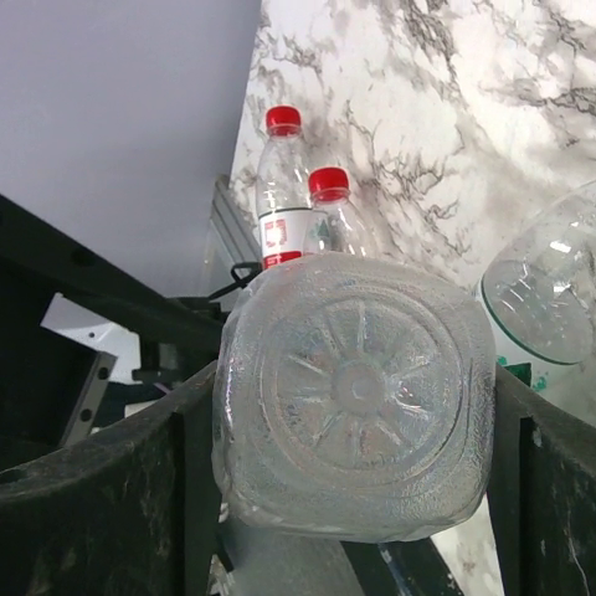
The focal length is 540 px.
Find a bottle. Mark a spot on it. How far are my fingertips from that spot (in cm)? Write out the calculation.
Where the fingertips would meet: at (354, 368), depth ≈ 14.9 cm
Bottle: at (354, 400), depth ≈ 11.9 cm
Forward = object depth − fingertip depth = 11.9 − 14.9 = -3.0 cm
Right of the fingertips ≈ 0.1 cm
Down from the fingertips ≈ 0.3 cm
Distance = √(forward² + right² + down²) = √((-3.0)² + 0.1² + 0.3²) = 3.0 cm
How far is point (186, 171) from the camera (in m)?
0.74
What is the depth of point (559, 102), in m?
0.28
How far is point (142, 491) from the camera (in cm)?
8.4
